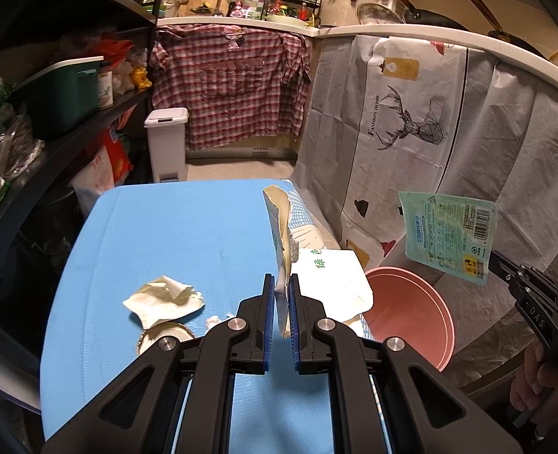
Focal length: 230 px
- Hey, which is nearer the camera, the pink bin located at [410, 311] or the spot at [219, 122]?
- The pink bin located at [410, 311]
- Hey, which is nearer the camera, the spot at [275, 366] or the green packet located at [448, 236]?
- The green packet located at [448, 236]
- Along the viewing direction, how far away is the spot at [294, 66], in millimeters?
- Approximately 914 mm
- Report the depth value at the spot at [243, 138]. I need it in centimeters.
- Approximately 114.6 cm
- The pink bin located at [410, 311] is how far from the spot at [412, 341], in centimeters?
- Approximately 7.5 cm
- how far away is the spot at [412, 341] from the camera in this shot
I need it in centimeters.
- Approximately 40.2 cm
